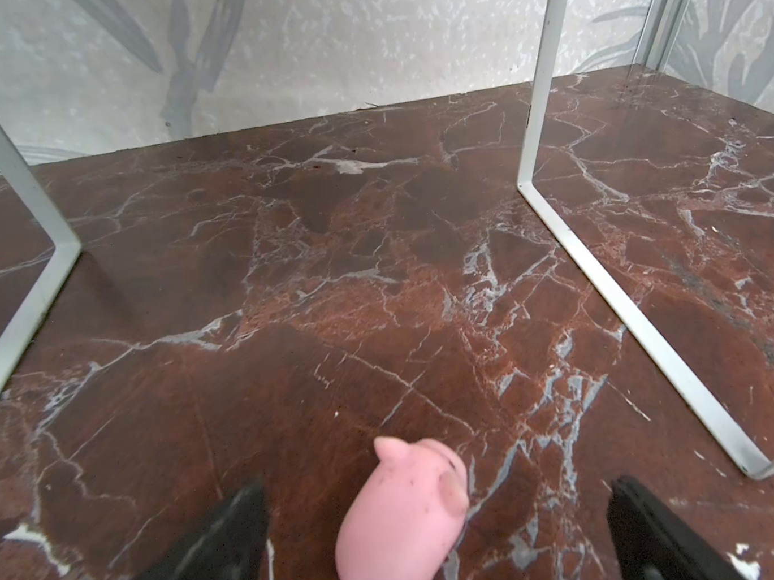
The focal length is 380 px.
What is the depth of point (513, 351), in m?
0.18
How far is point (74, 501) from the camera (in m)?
0.13
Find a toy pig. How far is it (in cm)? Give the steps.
Location: (404, 520)
Edge pixels: (348, 510), (450, 549)
Span in the image = √((450 - 348)² + (549 - 510)²) = 109 px
True span ≈ 3.1 cm
Distance = focal length × true span / span in the image = 380 × 3.1 / 109 = 10.8 cm
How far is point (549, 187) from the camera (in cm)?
28.2
